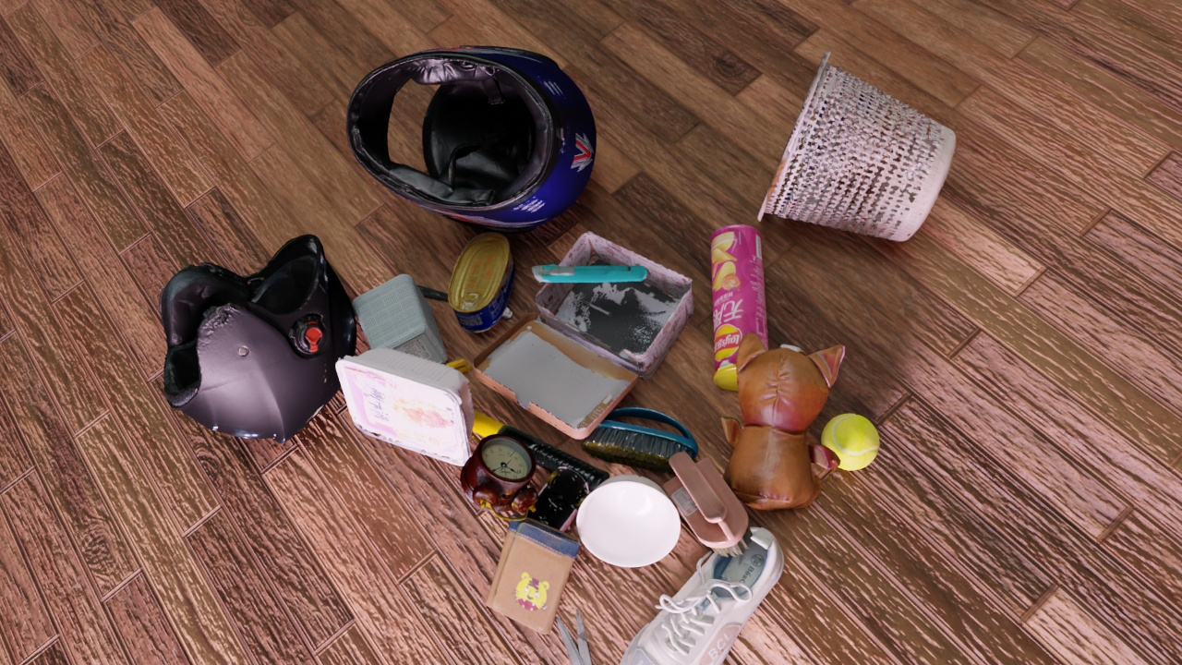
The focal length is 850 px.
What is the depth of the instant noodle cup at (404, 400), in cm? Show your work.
Opposite edges: (337, 376), (473, 421)
True size across the line of sight ≈ 17.7 cm
Size in pixels = √((473 - 337)² + (421 - 376)²) = 143 px
Distance = focal length × true size / size in pixels = 850 × 17.7 / 143 = 105.2 cm
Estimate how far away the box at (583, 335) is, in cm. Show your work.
Opposite edges: (650, 259), (524, 409)
True size across the line of sight ≈ 25.1 cm
Size in pixels = √((650 - 524)² + (409 - 259)²) = 196 px
Distance = focal length × true size / size in pixels = 850 × 25.1 / 196 = 108.9 cm
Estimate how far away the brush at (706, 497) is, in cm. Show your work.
Opposite edges: (672, 455), (741, 552)
True size across the line of sight ≈ 13.0 cm
Size in pixels = √((741 - 672)² + (552 - 455)²) = 119 px
Distance = focal length × true size / size in pixels = 850 × 13.0 / 119 = 92.9 cm
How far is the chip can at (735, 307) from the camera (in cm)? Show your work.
Opposite edges: (732, 225), (736, 390)
True size across the line of sight ≈ 21.2 cm
Size in pixels = √((736 - 732)² + (390 - 225)²) = 165 px
Distance = focal length × true size / size in pixels = 850 × 21.2 / 165 = 109.2 cm
